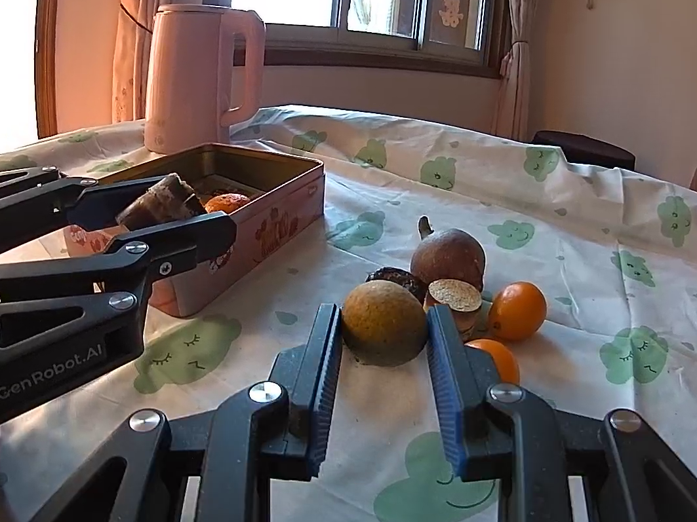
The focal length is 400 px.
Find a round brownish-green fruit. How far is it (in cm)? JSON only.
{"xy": [384, 319], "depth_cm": 10.8}
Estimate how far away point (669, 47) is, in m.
1.765
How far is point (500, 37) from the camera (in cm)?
222.9
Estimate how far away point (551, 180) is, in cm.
42.5
